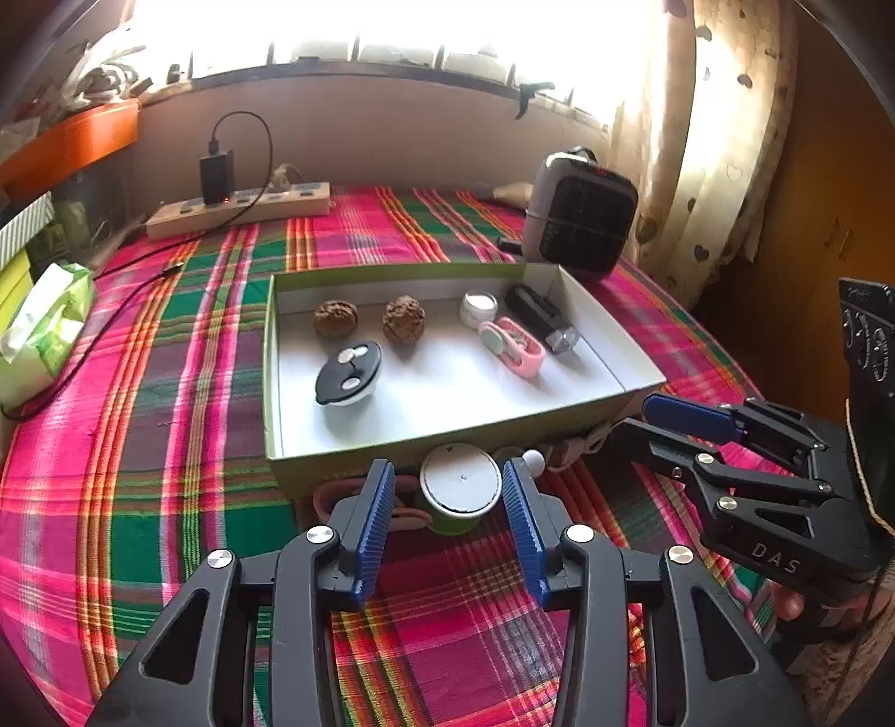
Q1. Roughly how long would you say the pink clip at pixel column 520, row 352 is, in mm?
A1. 47 millimetres

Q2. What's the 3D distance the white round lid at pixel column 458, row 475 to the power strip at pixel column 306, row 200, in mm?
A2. 374 millimetres

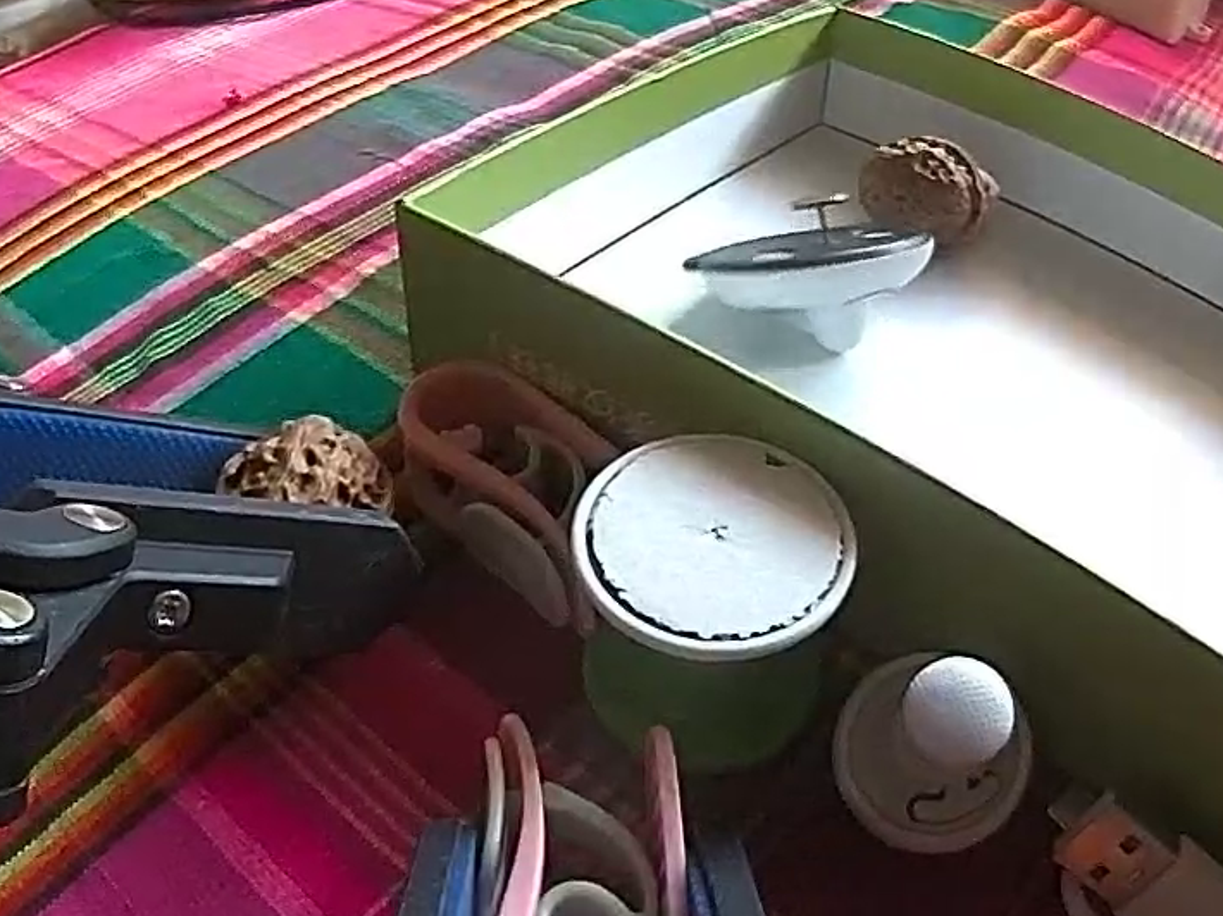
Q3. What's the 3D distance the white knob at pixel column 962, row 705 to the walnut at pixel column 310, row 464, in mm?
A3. 89 millimetres

